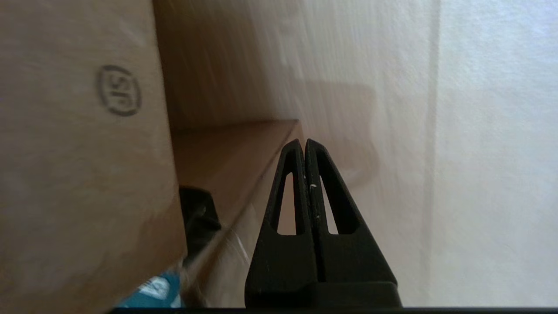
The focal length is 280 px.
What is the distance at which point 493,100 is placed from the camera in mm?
147

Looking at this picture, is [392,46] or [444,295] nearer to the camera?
[392,46]

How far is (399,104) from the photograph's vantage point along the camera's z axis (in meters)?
0.162

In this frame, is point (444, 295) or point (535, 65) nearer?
point (535, 65)

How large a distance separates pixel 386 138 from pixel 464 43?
63 mm

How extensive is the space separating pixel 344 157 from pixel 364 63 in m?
0.061

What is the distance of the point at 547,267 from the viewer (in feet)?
0.580

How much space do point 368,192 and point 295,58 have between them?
0.102m

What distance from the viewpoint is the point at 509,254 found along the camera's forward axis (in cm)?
18.1

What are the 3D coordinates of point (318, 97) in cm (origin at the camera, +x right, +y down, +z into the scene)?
(2.5, -3.8, 17.6)

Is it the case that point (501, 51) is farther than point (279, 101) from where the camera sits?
No

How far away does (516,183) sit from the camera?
0.161m

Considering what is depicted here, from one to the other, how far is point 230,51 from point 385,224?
16.4 centimetres

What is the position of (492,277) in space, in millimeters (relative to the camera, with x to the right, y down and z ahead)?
(149, 83, 192)

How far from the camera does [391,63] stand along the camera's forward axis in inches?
6.07

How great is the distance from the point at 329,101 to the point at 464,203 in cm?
10.7

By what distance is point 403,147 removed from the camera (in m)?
0.172

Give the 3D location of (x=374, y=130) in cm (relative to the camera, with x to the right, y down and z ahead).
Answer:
(6.0, -1.7, 17.4)

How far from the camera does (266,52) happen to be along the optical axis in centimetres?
18.1

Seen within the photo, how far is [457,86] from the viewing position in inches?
5.86

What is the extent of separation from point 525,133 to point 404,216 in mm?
83
